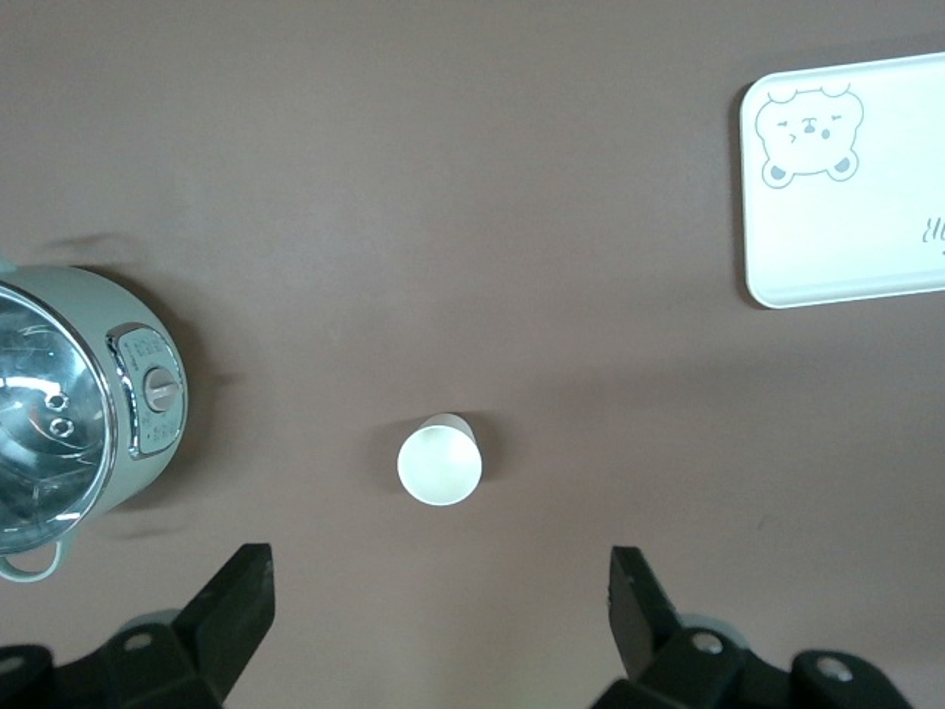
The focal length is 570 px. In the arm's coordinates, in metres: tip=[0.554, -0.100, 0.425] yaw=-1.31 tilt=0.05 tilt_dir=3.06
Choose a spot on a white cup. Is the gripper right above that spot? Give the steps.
White cup: at (437, 461)
Where the gripper would land: (474, 366)
Error right in the image ~ -0.031 m
Error up in the image ~ -0.071 m
Image right, in the arm's axes = (cos(yaw), sin(yaw)) = (cos(-1.31), sin(-1.31)) = (0.258, -0.966)
Image up, in the arm's axes = (-sin(yaw), cos(yaw)) = (0.966, 0.258)
Move = error right * image right + error up * image up = -0.031 * (0.258, -0.966) + (-0.071) * (0.966, 0.258) = (-0.077, 0.012) m
New position = tip + move = (0.554, -0.100) + (-0.077, 0.012) = (0.477, -0.088) m
Length of the move = sqrt((-0.077)**2 + 0.012**2) = 0.078 m
Lined up (within 0.02 m)? 0.078 >= 0.02, so no
